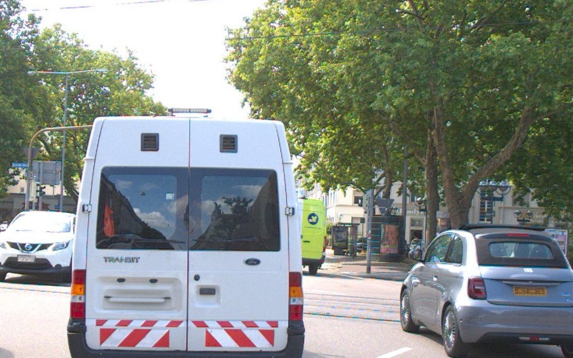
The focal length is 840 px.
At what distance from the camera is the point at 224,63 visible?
126 ft

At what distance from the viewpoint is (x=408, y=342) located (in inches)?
439

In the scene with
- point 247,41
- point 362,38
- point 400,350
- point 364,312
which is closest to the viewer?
point 400,350

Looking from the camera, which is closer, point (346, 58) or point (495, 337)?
point (495, 337)

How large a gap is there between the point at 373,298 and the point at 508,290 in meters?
8.50

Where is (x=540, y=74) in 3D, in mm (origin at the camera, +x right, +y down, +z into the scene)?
(9599, -3763, 33256)

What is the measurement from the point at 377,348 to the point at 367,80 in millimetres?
25741

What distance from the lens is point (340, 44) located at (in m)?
33.3

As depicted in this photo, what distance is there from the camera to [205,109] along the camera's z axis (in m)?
6.96

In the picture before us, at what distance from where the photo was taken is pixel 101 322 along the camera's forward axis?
253 inches

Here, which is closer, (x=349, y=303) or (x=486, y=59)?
(x=349, y=303)

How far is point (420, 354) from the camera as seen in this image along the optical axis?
10.2 m

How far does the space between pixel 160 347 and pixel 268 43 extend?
2988 cm

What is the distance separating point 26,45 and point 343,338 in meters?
50.9

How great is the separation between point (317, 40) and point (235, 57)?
3833mm

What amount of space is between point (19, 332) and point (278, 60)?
85.2ft

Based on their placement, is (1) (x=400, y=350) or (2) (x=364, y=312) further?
(2) (x=364, y=312)

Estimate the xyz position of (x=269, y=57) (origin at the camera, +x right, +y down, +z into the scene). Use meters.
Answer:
(-0.72, -4.79, 35.22)

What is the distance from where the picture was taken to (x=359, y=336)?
11521mm

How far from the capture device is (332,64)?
3419 cm

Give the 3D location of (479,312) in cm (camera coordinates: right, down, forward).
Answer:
(216, 144, 969)

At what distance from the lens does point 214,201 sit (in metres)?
9.27

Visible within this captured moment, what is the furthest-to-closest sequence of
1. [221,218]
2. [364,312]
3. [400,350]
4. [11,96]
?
[11,96]
[364,312]
[400,350]
[221,218]
